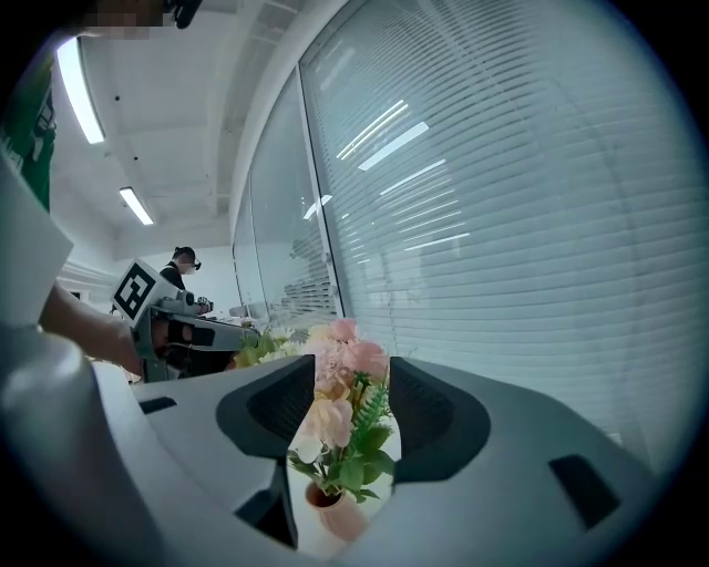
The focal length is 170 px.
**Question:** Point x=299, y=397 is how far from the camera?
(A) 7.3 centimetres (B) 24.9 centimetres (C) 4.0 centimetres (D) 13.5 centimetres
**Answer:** (A)

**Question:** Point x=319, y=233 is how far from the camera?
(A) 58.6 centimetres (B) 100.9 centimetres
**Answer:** (A)

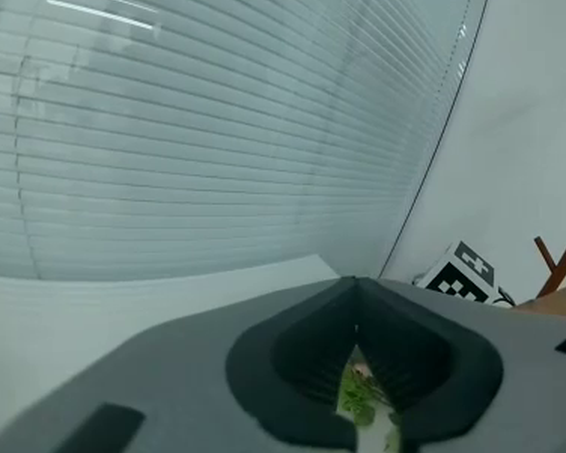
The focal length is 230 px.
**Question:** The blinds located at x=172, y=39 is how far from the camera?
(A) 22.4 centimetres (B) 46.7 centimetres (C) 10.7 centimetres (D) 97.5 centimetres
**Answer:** (A)

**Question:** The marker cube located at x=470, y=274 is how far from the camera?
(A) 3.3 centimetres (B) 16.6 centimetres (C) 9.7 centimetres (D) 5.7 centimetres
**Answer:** (B)

